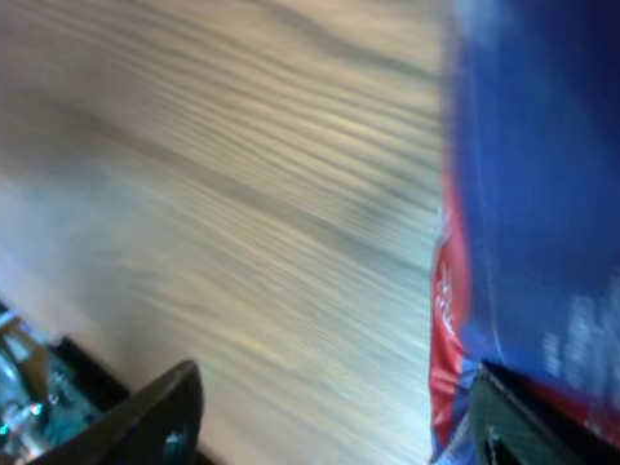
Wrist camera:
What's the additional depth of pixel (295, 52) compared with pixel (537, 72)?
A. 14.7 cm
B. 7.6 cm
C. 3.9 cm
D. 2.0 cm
C
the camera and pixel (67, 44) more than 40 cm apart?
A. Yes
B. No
B
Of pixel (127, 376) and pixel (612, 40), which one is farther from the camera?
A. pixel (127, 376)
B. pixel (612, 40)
A
